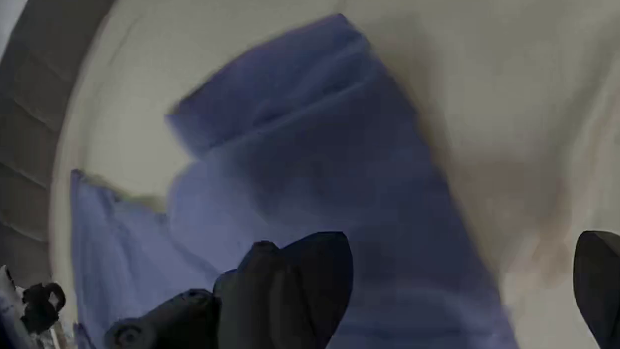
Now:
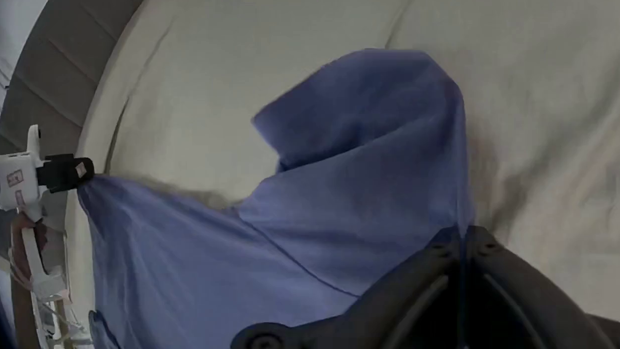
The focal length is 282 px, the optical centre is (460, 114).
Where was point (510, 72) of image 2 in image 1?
[478, 47]
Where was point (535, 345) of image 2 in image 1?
on the gripper
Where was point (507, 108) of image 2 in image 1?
[474, 89]
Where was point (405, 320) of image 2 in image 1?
on the gripper
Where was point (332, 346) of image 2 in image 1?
on the gripper
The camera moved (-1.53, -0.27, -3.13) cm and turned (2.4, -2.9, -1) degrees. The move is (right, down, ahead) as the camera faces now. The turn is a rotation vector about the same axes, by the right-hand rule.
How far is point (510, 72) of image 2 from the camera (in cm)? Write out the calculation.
In image 1: (478, 47)
Lens distortion: small
Without the rotation = (478, 47) rotated by (-2.4, 2.9, 1) degrees = (493, 60)
Shift in x = 493 - 510 = -17 px
Pixels from centre = 493 - 460 = 33 px
Depth = (focal length * move right - pixels from centre * move ahead) / shift = (282 * (-1.53) - 33 * (-3.13)) / (-17) = (-431.46 - (-103.29)) / (-17) = -328.17 / (-17) = 19.3 cm
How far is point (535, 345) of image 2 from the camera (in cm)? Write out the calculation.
In image 1: it moves with the camera, so can't triangulate
Estimated depth ~ 4.8 cm
